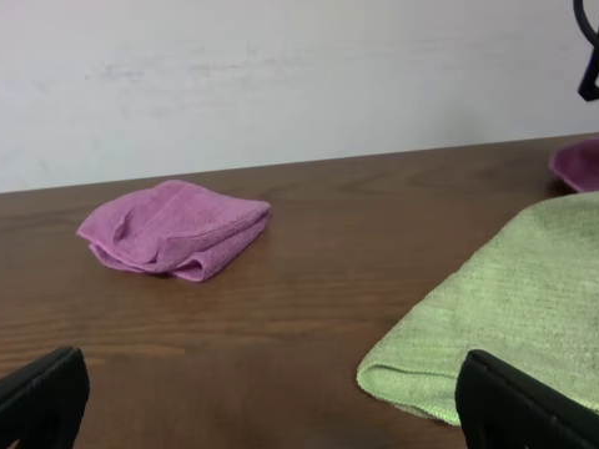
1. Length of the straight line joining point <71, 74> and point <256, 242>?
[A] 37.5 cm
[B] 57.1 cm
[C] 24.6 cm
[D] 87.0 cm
A
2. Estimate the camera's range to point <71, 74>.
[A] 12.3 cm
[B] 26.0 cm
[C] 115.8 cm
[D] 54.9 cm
D
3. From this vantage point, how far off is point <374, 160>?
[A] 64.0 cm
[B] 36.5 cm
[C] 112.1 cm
A
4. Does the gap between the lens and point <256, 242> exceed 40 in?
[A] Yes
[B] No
B
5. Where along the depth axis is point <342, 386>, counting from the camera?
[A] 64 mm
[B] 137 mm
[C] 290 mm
C
